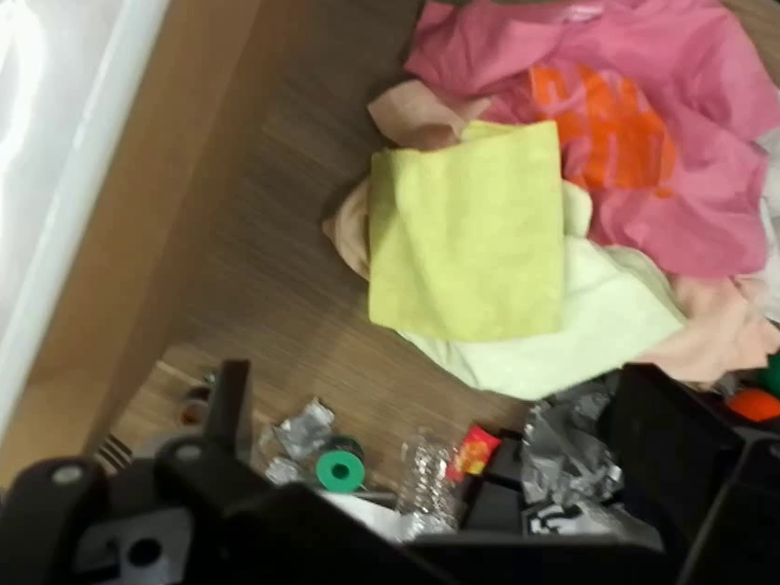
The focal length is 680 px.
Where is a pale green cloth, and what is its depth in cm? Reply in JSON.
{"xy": [620, 317], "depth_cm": 55.2}
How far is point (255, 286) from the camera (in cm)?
66.2
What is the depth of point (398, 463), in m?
0.712
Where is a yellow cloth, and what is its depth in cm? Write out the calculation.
Position in the image: (464, 208)
Edge pixels: (465, 128), (467, 341)
Apparent size = √((467 - 465)² + (341 - 128)²) = 213 px
Physical size ≈ 17.4 cm
Distance from the camera = focal length × physical size / apparent size = 680 × 17.4 / 213 = 55.5 cm
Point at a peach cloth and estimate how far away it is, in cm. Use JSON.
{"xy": [726, 341], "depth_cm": 56.1}
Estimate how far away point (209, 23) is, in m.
0.322
